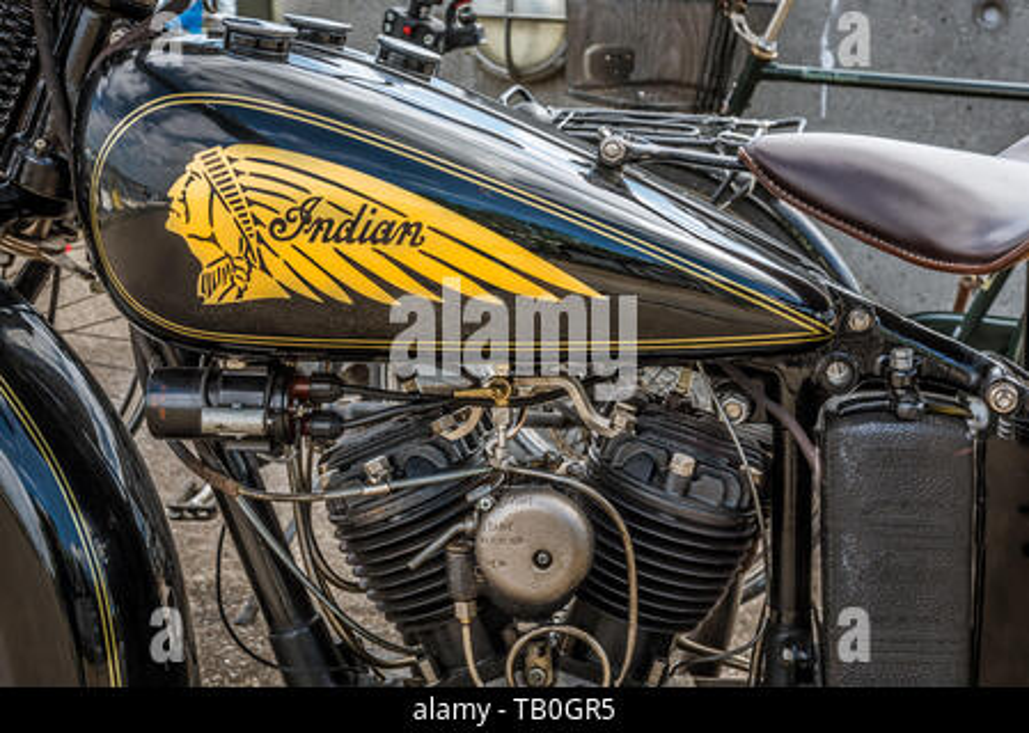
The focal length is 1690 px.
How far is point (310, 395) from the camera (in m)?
1.30
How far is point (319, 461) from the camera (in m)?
1.39
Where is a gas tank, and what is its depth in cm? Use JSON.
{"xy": [399, 216], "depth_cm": 122.2}
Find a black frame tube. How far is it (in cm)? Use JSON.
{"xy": [280, 589], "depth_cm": 143.9}
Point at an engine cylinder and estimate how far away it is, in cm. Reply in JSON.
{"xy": [672, 518], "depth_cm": 131.9}
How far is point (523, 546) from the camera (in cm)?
128.6
